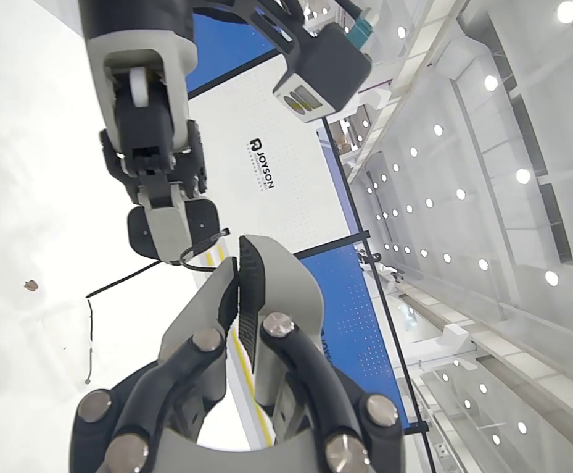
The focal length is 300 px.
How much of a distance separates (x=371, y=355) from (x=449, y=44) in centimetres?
447.0

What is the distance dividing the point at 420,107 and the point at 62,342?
20.291 ft

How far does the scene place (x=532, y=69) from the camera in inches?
133.74

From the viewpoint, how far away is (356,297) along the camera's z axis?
2076mm

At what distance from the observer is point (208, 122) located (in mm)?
2107

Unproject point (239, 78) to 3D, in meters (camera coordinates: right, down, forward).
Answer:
(-0.332, -1.087, 2.028)

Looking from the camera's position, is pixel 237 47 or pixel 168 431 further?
pixel 237 47

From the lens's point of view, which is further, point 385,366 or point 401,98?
point 401,98

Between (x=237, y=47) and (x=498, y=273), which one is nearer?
(x=237, y=47)

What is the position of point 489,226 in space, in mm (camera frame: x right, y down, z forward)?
(3042, -136, 4794)

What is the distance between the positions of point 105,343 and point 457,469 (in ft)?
20.592

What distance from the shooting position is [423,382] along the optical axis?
19.629ft

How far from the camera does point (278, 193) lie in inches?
80.99

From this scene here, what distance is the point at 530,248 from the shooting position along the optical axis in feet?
13.800

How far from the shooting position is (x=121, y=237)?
0.405 m

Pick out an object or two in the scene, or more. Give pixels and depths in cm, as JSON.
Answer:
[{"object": "blue panel", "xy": [356, 310], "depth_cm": 208.8}, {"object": "white panel", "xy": [294, 186], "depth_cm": 203.8}]

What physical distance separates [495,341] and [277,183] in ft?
15.140

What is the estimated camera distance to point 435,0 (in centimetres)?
349.2
